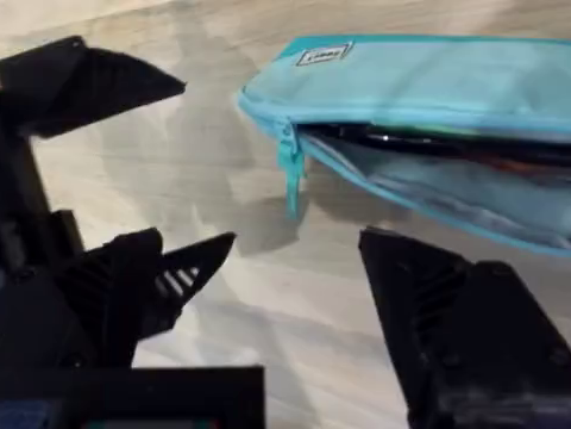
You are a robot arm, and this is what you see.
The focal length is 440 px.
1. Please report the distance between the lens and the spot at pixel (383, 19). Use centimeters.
around 29.5 centimeters
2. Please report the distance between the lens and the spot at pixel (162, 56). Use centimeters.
around 39.5 centimeters
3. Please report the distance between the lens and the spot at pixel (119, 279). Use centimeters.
around 14.7 centimeters
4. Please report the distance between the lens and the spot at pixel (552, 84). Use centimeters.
around 19.9 centimeters
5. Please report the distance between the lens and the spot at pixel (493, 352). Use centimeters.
around 11.2 centimeters
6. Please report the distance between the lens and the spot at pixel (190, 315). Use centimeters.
around 45.6 centimeters
